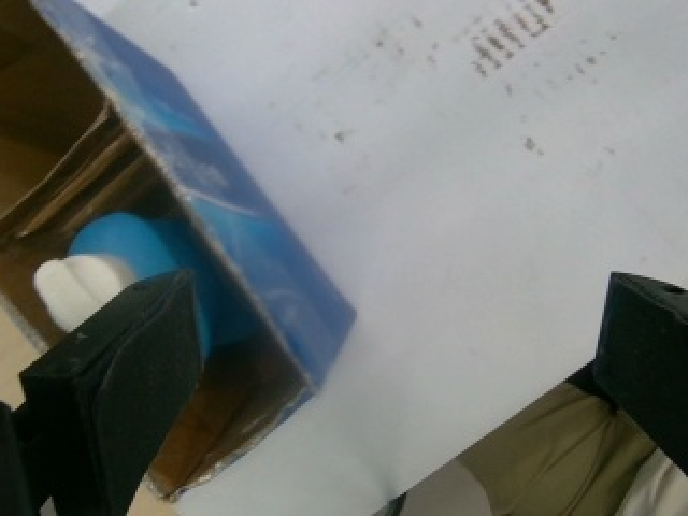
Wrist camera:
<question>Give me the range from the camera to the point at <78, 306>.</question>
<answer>It's roughly 17.7 centimetres from the lens.</answer>
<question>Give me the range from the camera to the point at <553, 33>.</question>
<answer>It's roughly 34.4 centimetres from the lens.</answer>
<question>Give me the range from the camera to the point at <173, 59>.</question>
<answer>It's roughly 36.9 centimetres from the lens.</answer>
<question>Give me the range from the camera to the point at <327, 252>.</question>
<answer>It's roughly 36.9 centimetres from the lens.</answer>
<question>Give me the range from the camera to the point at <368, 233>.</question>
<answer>It's roughly 36.5 centimetres from the lens.</answer>
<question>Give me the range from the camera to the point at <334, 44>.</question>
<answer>It's roughly 35.8 centimetres from the lens.</answer>
